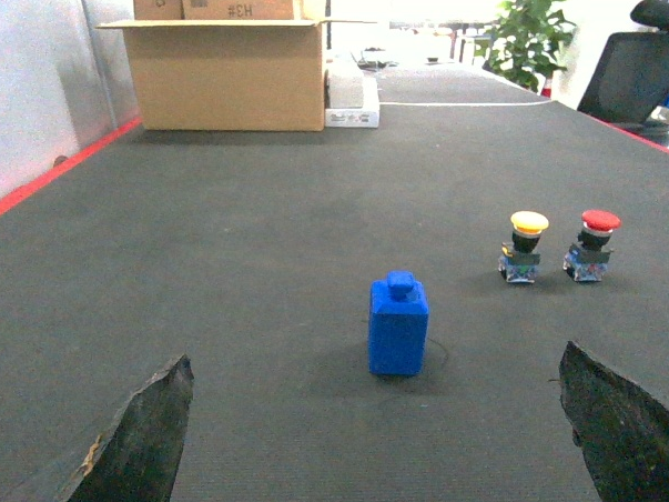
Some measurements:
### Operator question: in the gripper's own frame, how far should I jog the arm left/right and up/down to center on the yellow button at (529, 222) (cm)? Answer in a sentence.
To line the gripper up with the yellow button at (529, 222) in its own frame, it should move 20.5 cm to the right and 13.4 cm down.

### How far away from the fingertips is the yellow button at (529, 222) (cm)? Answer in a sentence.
The gap between the jaw tips and the yellow button at (529, 222) is about 44.0 cm.

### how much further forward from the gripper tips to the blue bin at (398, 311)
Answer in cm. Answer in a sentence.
Depth-wise, along the approach, the blue bin at (398, 311) lies in front of the fingers by 22.0 cm.

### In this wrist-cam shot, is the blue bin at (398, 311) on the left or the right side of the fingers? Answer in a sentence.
Aligning the TCP with the blue bin at (398, 311) requires a shift to the right.

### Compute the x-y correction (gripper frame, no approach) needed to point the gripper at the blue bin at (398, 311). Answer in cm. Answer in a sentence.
In gripper coordinates, pointing the fingers straight at the blue bin at (398, 311) calls for a shift of 4.5 cm to the right and 14.4 cm down.

